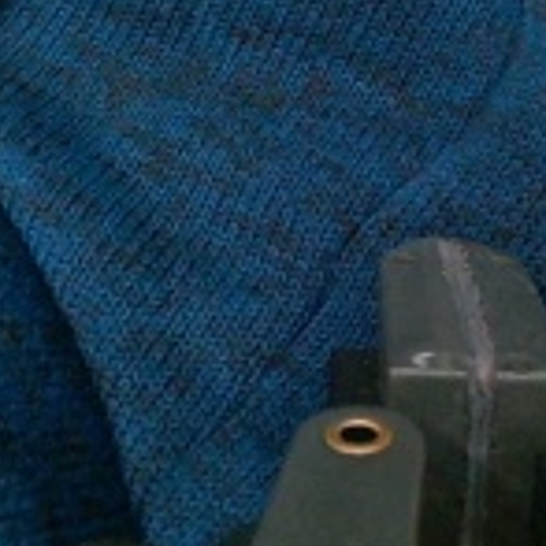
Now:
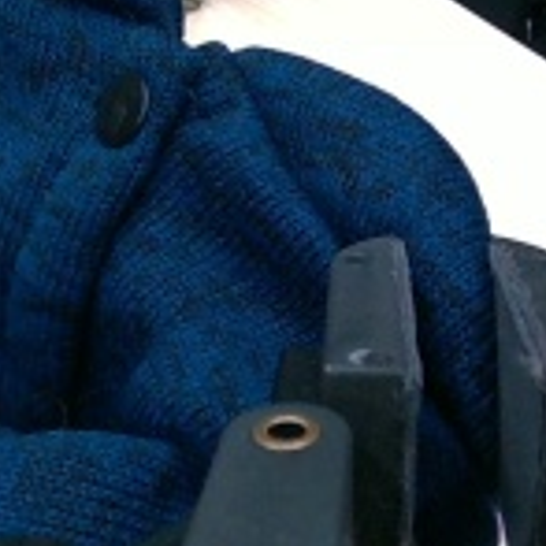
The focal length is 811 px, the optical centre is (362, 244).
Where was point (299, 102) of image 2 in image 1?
moved
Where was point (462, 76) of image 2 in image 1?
out of view
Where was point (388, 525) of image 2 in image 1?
on the gripper
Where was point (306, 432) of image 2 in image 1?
on the gripper
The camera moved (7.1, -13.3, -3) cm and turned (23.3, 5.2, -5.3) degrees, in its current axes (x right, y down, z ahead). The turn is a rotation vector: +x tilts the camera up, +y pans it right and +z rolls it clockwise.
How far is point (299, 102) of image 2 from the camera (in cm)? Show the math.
Same point in image 1: it moved, so can't triangulate
Depth by eye ≈ 11.2 cm
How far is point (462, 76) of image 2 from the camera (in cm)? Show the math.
Same point in image 1: out of view, so can't triangulate
Depth by eye ≈ 42.1 cm
